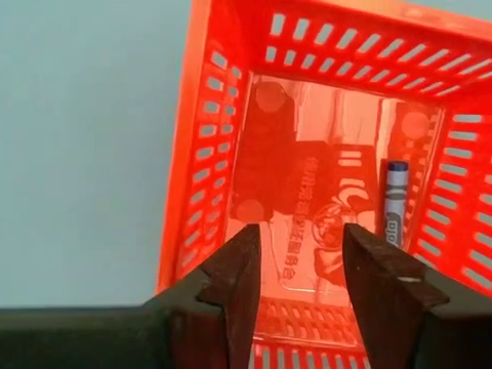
The red basket at (334, 86) sideways from the fingers: how far, in m?

0.014 right

Suppose you drive the end effector forward by 0.1m. Would you still come up short of the red basket at (334, 86)?

no

